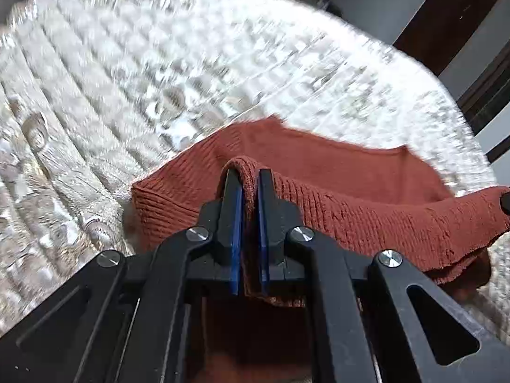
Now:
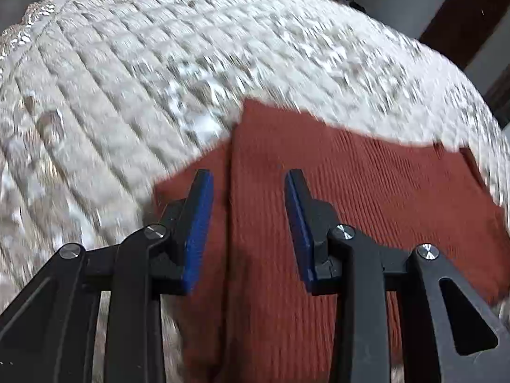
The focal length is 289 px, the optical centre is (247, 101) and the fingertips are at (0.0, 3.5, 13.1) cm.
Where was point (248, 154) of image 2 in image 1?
[224, 157]
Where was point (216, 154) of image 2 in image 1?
[190, 156]
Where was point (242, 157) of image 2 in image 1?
[218, 159]
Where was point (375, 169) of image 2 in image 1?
[341, 174]
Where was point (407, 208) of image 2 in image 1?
[372, 214]
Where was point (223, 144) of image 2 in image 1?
[197, 147]
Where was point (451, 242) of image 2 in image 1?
[417, 249]
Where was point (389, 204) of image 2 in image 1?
[355, 209]
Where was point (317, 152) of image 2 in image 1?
[286, 155]
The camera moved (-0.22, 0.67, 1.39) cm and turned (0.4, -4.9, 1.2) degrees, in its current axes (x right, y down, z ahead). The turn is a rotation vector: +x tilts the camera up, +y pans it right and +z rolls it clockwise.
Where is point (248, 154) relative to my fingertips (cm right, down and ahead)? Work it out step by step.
In image 1: (224, 157)
Lens distortion: small
With the camera's turn undone = (224, 157) rotated by (-0.4, 4.9, -1.2) degrees = (250, 159)
Shift in y = 159 - 154 = 5 px, too small to triangulate
Depth by eye ≈ 19.7 cm
Right of the camera = (x - centre x) * depth / focal length = (248 - 247) * 19.7 / 289 = 0.1 cm
Down from the camera = (y - centre y) * depth / focal length = (154 - 101) * 19.7 / 289 = 3.6 cm
From the fingertips = (right, down, depth) - fingertips = (0.1, 3.6, 19.7) - (0.0, 3.5, 13.1) = (0.1, 0.1, 6.6) cm
Between the fingers? no
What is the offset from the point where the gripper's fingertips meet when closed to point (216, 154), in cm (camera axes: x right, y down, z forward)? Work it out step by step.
In image 1: (190, 156)
Lens distortion: small
With the camera's turn undone = (190, 156) rotated by (-0.4, 4.9, -1.2) degrees = (216, 158)
Shift in y = 158 - 154 = 4 px, too small to triangulate
Depth by eye ≈ 19.0 cm
Right of the camera = (x - centre x) * depth / focal length = (216 - 247) * 19.0 / 289 = -2.0 cm
Down from the camera = (y - centre y) * depth / focal length = (154 - 101) * 19.0 / 289 = 3.5 cm
From the fingertips = (right, down, depth) - fingertips = (-2.0, 3.5, 19.0) - (0.0, 3.5, 13.1) = (-2.0, 0.0, 5.9) cm
Between the fingers? no
